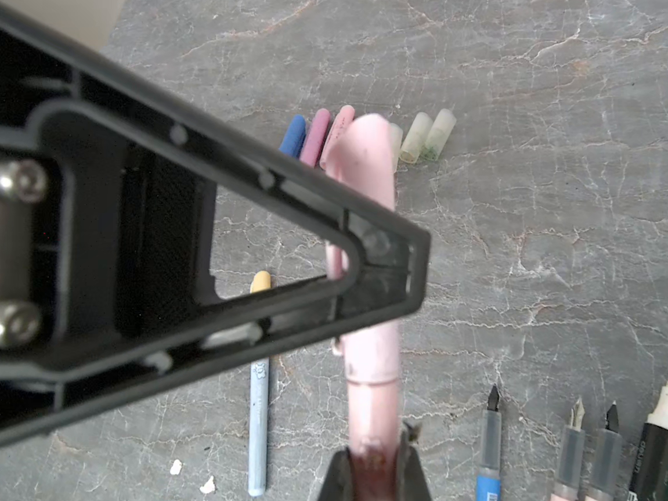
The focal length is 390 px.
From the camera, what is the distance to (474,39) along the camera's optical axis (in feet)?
1.085

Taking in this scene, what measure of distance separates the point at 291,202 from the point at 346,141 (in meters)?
0.024

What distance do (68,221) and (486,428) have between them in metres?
0.210

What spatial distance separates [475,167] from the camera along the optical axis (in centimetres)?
28.1

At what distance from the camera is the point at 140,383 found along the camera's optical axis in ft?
0.257

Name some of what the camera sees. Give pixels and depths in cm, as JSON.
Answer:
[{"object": "pink cap", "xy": [365, 175], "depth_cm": 9.2}, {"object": "grey-veined table", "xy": [646, 157], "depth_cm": 23.6}, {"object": "pink pen", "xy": [372, 410], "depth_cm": 8.8}]

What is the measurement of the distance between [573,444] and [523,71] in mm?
252

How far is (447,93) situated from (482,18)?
0.269 ft

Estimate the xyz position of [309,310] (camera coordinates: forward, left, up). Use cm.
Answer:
(8.3, 0.5, -1.2)

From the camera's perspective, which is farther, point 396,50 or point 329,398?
point 396,50

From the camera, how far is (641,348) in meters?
0.199

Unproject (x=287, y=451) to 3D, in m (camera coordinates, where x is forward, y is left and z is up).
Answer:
(0.252, 0.028, -0.118)

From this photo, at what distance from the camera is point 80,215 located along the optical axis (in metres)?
0.078

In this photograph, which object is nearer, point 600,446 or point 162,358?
point 162,358

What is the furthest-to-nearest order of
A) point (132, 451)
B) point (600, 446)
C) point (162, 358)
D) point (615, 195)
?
point (132, 451), point (615, 195), point (600, 446), point (162, 358)

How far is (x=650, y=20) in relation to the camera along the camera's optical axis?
27.4 centimetres

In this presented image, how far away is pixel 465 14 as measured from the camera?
0.346 meters

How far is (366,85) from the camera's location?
1.172ft
